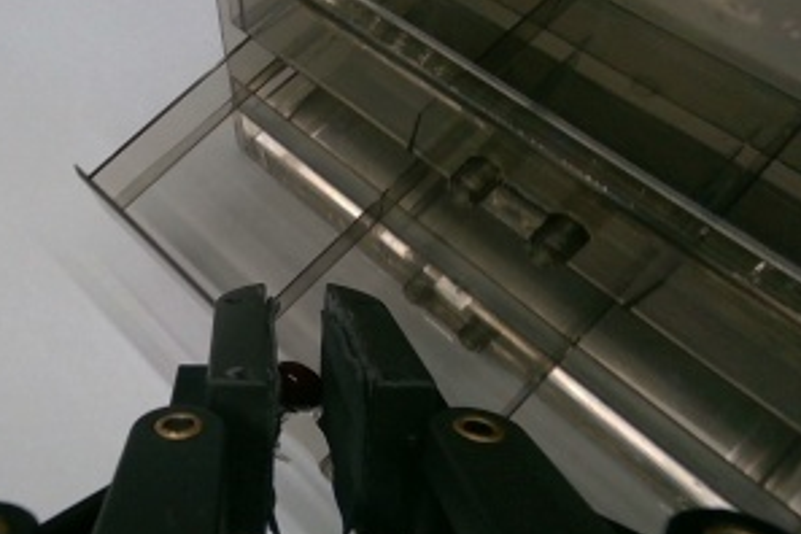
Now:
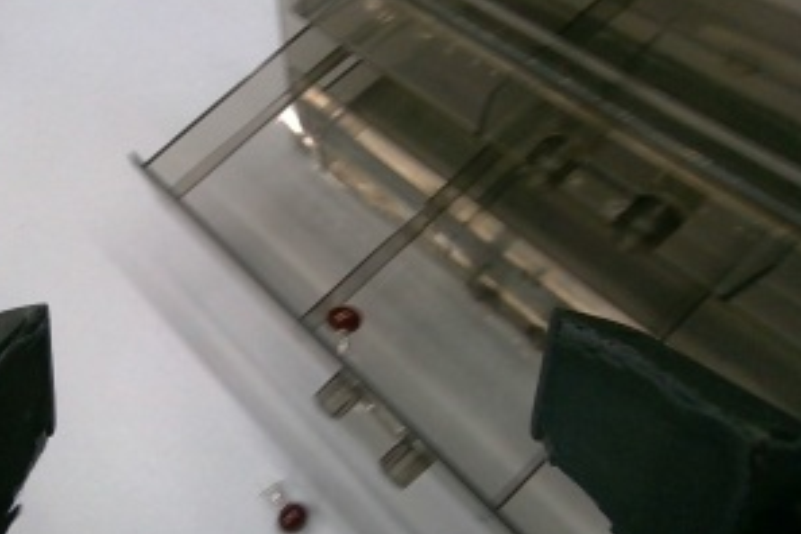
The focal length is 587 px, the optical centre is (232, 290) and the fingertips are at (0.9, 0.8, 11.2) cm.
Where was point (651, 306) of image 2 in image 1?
[565, 312]
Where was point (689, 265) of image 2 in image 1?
[595, 277]
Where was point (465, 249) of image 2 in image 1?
[400, 256]
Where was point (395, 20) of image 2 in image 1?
[325, 38]
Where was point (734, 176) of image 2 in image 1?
[630, 201]
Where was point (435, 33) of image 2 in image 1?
[363, 53]
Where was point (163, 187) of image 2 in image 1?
[107, 198]
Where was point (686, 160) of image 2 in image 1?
[590, 185]
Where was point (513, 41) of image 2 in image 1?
[435, 66]
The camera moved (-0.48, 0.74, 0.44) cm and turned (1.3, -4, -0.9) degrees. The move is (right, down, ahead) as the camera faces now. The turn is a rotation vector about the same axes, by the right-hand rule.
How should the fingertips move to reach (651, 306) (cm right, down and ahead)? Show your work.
Match in image 1: (565, 312)
Lens distortion: small
Without the rotation = (565, 312) rotated by (-1.3, 4, 0.9) degrees = (621, 332)
Parallax in x = 621 - 651 = -30 px
Pixels from centre = 621 - 232 = 389 px
Depth = (focal length * move right - pixels from centre * move ahead) / parallax = (587 * (-0.48) - 389 * 0.44) / (-30) = (-281.76 - 171.16) / (-30) = -452.92 / (-30) = 15.1 cm
Right of the camera = (x - centre x) * depth / focal length = (651 - 232) * 15.1 / 587 = 10.8 cm
Down from the camera = (y - centre y) * depth / focal length = (306 - 290) * 15.1 / 587 = 0.4 cm
From the fingertips = (right, down, depth) - fingertips = (10.8, 0.4, 15.1) - (0.9, 0.8, 11.2) = (9.9, -0.4, 3.9) cm
Between the fingers? no
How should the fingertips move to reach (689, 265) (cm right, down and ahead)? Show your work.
Match in image 1: (595, 277)
Lens distortion: small
Without the rotation = (595, 277) rotated by (-1.3, 4, 0.9) degrees = (654, 296)
Parallax in x = 654 - 689 = -35 px
Pixels from centre = 654 - 232 = 422 px
Depth = (focal length * move right - pixels from centre * move ahead) / parallax = (587 * (-0.48) - 422 * 0.44) / (-35) = (-281.76 - 185.68) / (-35) = -467.44 / (-35) = 13.4 cm
Right of the camera = (x - centre x) * depth / focal length = (689 - 232) * 13.4 / 587 = 10.4 cm
Down from the camera = (y - centre y) * depth / focal length = (265 - 290) * 13.4 / 587 = -0.6 cm
From the fingertips = (right, down, depth) - fingertips = (10.4, -0.6, 13.4) - (0.9, 0.8, 11.2) = (9.5, -1.4, 2.2) cm
Between the fingers? no
